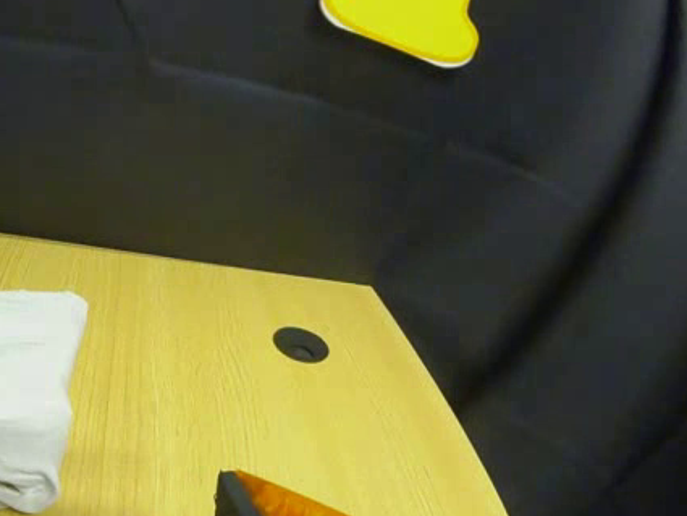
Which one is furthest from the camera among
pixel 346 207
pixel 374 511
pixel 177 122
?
pixel 346 207

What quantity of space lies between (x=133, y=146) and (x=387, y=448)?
1.154ft

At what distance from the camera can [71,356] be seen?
0.30 metres

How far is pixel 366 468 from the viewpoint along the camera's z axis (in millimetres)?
353

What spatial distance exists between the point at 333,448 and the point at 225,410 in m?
0.09

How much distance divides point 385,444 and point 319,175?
0.896 ft

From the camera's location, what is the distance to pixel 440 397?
468 mm

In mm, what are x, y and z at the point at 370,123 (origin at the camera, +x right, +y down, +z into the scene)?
(33, -134, 468)

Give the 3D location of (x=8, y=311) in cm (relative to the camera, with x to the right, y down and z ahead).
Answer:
(-22.4, 4.3, 29.5)

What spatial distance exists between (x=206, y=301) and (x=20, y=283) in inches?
6.94

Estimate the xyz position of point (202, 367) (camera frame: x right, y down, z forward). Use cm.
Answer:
(-10.6, 9.8, 38.8)

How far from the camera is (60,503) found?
22.4 cm

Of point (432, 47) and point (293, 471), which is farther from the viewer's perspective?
point (432, 47)

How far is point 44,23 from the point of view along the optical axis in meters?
0.31

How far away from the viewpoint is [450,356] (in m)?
0.65

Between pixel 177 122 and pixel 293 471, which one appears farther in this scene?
pixel 177 122

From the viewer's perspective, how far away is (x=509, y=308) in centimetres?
61.4

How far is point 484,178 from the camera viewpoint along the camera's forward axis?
1.791 ft

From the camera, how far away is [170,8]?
0.34m

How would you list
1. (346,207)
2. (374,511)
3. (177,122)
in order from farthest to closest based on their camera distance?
(346,207) > (177,122) > (374,511)

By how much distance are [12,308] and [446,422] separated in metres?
0.37

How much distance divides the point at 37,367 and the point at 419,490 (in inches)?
11.24

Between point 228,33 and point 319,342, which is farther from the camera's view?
point 319,342
